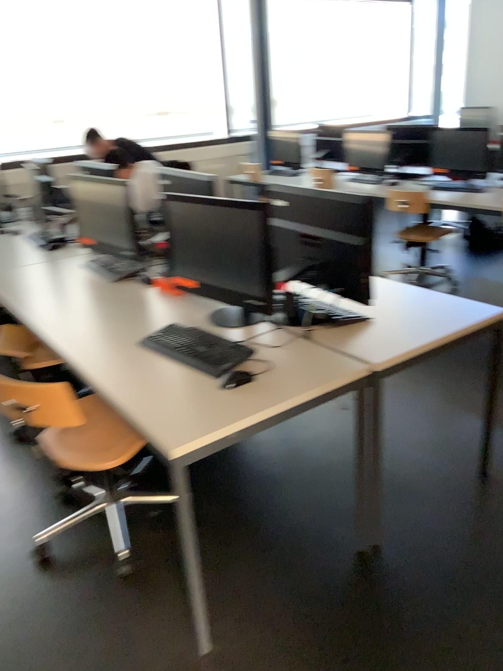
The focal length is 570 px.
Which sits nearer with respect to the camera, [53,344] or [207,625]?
[207,625]

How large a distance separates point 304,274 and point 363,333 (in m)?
0.31

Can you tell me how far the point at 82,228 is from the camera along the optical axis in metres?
2.99

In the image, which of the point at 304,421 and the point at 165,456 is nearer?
the point at 165,456

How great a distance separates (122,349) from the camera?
2.01m

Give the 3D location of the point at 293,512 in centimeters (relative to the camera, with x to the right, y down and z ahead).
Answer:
(17, 70, 224)

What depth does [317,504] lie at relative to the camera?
2276 mm

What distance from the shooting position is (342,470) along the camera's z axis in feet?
8.16

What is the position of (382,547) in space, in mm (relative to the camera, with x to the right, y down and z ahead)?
(467, 758, 2040)

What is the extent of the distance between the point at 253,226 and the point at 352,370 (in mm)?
564

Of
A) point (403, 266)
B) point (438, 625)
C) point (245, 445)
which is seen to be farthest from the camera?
point (403, 266)

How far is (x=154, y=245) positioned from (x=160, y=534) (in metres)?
1.13

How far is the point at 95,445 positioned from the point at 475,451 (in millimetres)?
1626

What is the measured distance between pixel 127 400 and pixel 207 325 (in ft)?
1.91

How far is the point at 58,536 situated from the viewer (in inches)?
84.8

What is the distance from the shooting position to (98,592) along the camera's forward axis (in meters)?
1.93

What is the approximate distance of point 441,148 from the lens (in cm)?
456

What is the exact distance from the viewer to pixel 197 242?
203cm

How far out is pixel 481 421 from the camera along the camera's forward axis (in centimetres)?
272

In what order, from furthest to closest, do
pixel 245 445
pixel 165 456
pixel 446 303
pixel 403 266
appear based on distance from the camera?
pixel 403 266
pixel 245 445
pixel 446 303
pixel 165 456

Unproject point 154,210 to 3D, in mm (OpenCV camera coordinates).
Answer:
(-386, -499, 2265)

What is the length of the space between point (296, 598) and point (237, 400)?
73cm

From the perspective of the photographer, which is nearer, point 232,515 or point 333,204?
point 333,204
